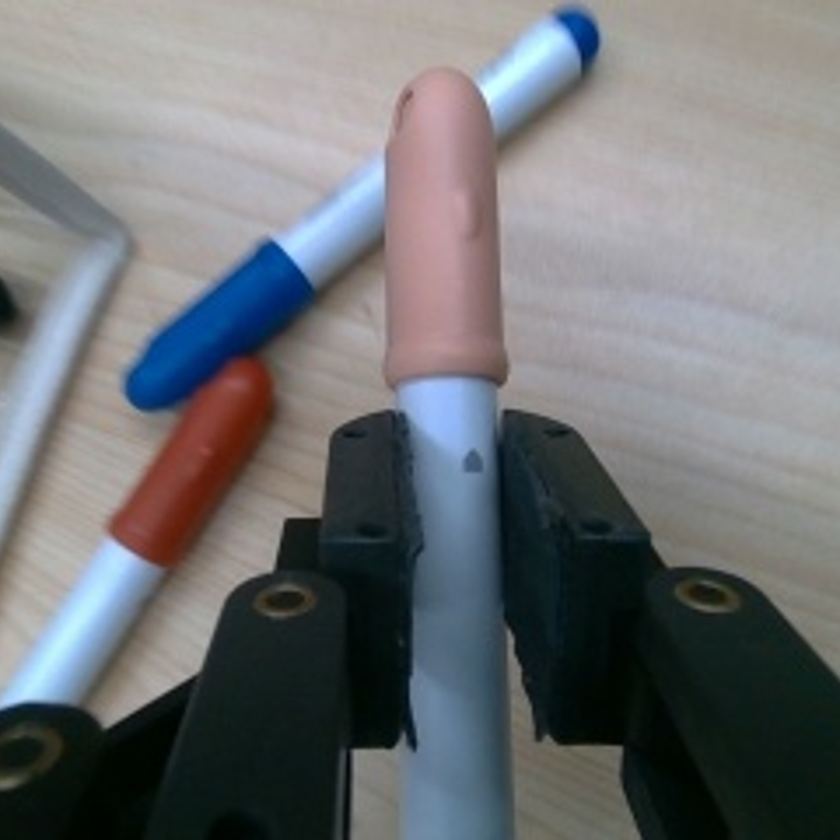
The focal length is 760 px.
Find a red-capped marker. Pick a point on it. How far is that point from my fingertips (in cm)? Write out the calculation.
Where the fingertips would meet: pixel (443, 464), depth ≈ 11.2 cm
Red-capped marker: pixel (159, 516), depth ≈ 15.8 cm
Forward = object depth - fingertip depth = 15.8 - 11.2 = 4.6 cm
Right of the fingertips ≈ -5.5 cm
Down from the fingertips ≈ 1.3 cm
Distance = sqrt(forward^2 + right^2 + down^2) = sqrt(4.6^2 + (-5.5)^2 + 1.3^2) = 7.3 cm
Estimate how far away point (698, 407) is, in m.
0.16
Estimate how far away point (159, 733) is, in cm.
6.6
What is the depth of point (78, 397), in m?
0.18
